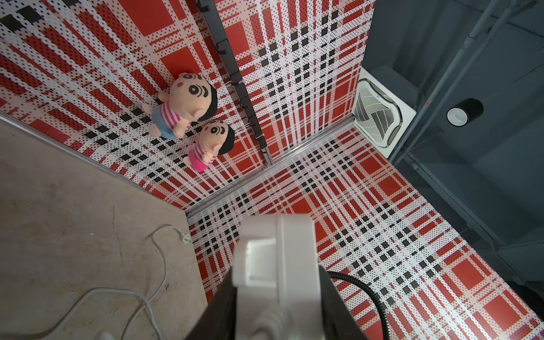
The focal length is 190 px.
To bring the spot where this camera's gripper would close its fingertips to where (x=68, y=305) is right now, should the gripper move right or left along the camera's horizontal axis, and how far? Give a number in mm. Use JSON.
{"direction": "left", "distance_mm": 351}

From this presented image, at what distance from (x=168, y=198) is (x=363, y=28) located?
954 mm

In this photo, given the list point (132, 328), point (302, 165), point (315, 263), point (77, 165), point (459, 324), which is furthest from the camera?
point (302, 165)

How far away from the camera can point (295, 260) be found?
0.241 ft

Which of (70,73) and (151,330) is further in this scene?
(151,330)

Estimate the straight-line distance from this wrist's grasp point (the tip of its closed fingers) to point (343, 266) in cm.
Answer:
75.5

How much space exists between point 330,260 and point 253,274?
0.78 meters

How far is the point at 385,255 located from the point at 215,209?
2.473ft

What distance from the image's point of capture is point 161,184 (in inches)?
29.80

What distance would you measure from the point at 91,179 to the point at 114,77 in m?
0.25

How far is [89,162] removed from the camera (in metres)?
0.51

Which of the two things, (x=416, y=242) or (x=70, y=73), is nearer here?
(x=70, y=73)

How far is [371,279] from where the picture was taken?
69.9cm

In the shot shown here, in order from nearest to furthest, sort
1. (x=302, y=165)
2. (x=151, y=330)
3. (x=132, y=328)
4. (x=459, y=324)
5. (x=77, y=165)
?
(x=132, y=328)
(x=151, y=330)
(x=77, y=165)
(x=459, y=324)
(x=302, y=165)

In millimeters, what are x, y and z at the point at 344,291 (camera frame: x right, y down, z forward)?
(252, 421, 695)

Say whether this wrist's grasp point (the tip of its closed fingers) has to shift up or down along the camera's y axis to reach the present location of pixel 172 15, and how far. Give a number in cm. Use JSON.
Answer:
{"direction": "up", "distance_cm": 35.3}

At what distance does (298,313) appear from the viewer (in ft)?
0.22

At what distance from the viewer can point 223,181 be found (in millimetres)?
922

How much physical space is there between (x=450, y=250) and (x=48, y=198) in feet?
3.79

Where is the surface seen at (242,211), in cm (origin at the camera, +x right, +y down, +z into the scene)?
(-15.7, 19.3, 91.2)

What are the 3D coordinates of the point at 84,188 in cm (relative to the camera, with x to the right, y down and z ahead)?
(-45.8, 4.5, 45.9)

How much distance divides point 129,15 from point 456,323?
116.9cm

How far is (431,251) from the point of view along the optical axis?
2.311 feet

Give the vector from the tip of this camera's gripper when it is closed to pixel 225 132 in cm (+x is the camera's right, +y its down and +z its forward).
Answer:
(-15.2, -15.4, 49.5)

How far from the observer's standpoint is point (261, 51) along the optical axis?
0.54 metres

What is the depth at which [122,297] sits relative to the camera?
416 millimetres

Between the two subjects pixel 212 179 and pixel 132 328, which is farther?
pixel 212 179
